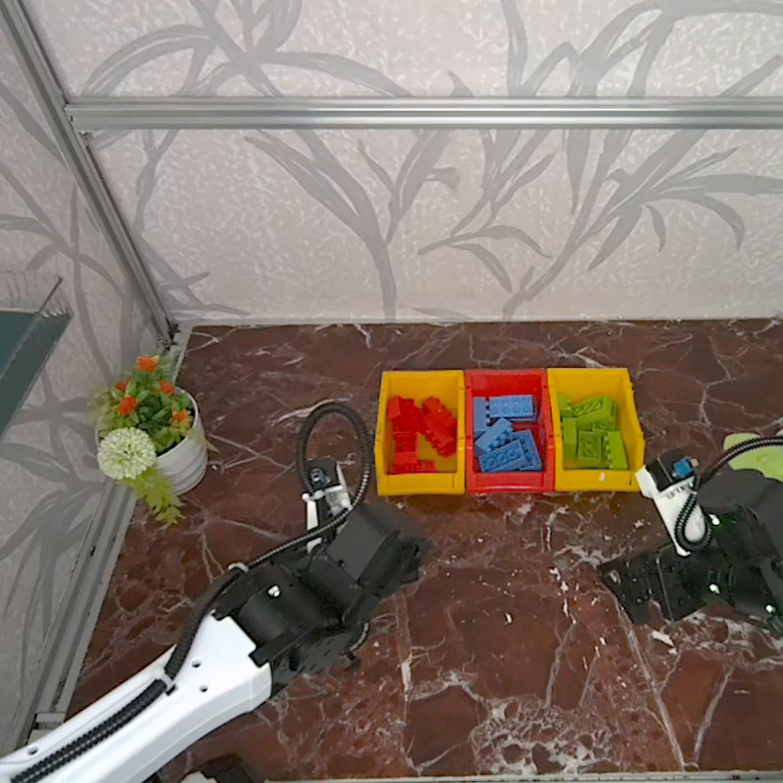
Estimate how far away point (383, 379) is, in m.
1.056
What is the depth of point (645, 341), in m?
1.214
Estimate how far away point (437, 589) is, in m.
0.935
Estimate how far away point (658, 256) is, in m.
1.178
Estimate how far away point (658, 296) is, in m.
1.236
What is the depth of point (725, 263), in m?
1.191
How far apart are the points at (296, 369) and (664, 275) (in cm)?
62.4
